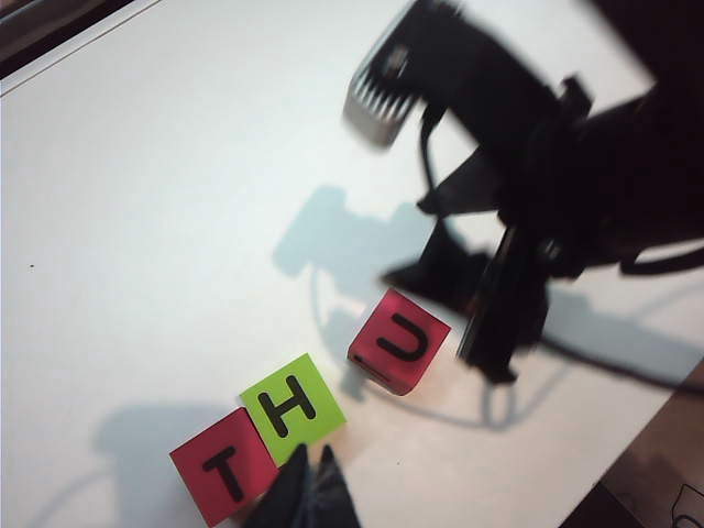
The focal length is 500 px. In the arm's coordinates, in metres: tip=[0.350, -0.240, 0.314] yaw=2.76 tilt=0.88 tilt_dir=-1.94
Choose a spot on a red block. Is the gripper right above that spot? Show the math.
Red block: at (394, 347)
Spot straight below the gripper: (350, 464)
Offset right in the picture ≈ 0.028 m
Offset up in the picture ≈ 0.072 m
Picture right, in the arm's axes = (cos(yaw), sin(yaw)) = (cos(2.76), sin(2.76)) = (-0.928, 0.372)
Picture up, in the arm's axes = (-sin(yaw), cos(yaw)) = (-0.372, -0.928)
Move = offset right × picture right + offset up × picture up = 0.028 × (-0.928, 0.372) + 0.072 × (-0.372, -0.928) = (-0.053, -0.056) m
Goal = tip + move = (0.350, -0.240) + (-0.053, -0.056) = (0.297, -0.296) m
Distance to move = √((-0.053)² + (-0.056)²) = 0.077 m
Lined up (within 0.02 m)? 0.077 ≥ 0.02, so no
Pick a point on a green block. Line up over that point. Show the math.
Green block: at (292, 406)
Spot straight below the gripper: (350, 464)
Offset right in the picture ≈ -0.037 m
Offset up in the picture ≈ 0.034 m
Picture right, in the arm's axes = (cos(yaw), sin(yaw)) = (cos(2.76), sin(2.76)) = (-0.928, 0.372)
Picture up, in the arm's axes = (-sin(yaw), cos(yaw)) = (-0.372, -0.928)
Move = offset right × picture right + offset up × picture up = -0.037 × (-0.928, 0.372) + 0.034 × (-0.372, -0.928) = (0.022, -0.045) m
Goal = tip + move = (0.350, -0.240) + (0.022, -0.045) = (0.372, -0.285) m
Distance to move = √(0.022² + (-0.045)²) = 0.050 m
Lined up to begin with (within 0.02 m)? 0.050 ≥ 0.02, so no
